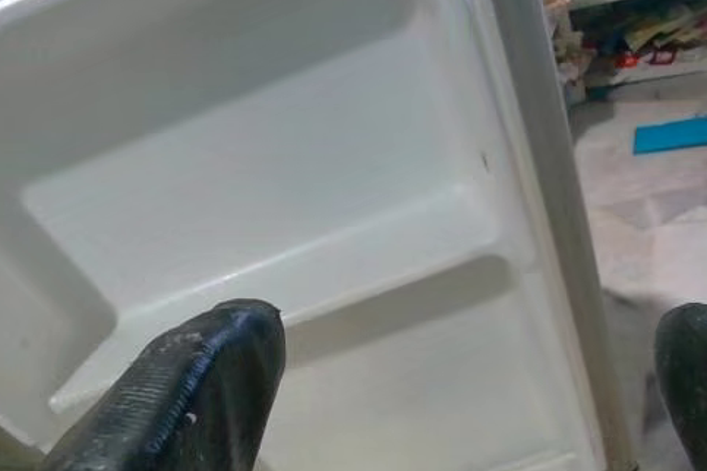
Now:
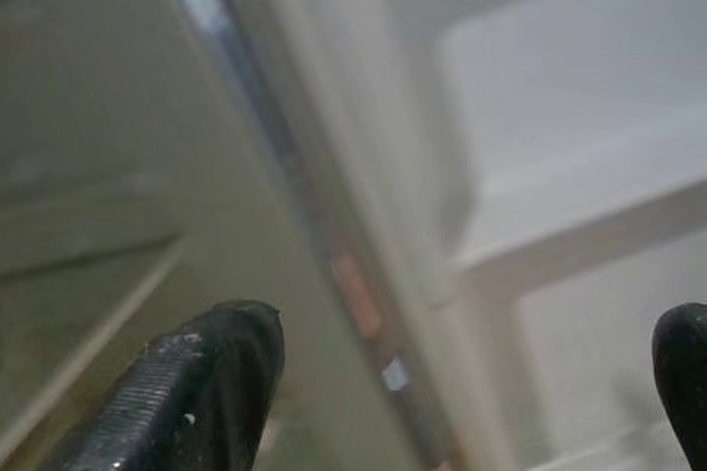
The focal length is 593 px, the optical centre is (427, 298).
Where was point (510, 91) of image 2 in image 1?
[112, 235]
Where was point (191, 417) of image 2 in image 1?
on the gripper
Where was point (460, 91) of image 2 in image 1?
[63, 238]
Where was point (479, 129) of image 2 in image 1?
[97, 267]
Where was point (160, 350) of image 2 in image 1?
on the gripper
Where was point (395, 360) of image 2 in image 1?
hidden
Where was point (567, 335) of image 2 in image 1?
[273, 426]
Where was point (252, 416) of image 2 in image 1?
on the gripper
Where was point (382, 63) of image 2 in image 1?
out of view
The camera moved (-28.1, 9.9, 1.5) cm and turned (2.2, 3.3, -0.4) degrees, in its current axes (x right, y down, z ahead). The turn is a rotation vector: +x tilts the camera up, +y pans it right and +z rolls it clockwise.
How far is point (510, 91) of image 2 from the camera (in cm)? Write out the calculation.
Same point in image 1: (112, 235)
Lens distortion: small
Corrected for the turn = (112, 235) rotated by (-2.2, -3.3, 0.4) degrees = (68, 254)
Disparity in x = 68 − 510 = -442 px
Pixels from centre = 68 − 427 = -359 px
Depth = (focal length × move right − pixels from centre × move ahead) / disparity = (593 × (-28.1) − (-359) × 1.5) / (-442) = (-16663.3 − (-538.5)) / (-442) = -16124.8 / (-442) = 36.5 cm
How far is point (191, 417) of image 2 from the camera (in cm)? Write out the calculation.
Same point in image 1: it moves with the camera, so can't triangulate
Estimated depth ≈ 6.6 cm
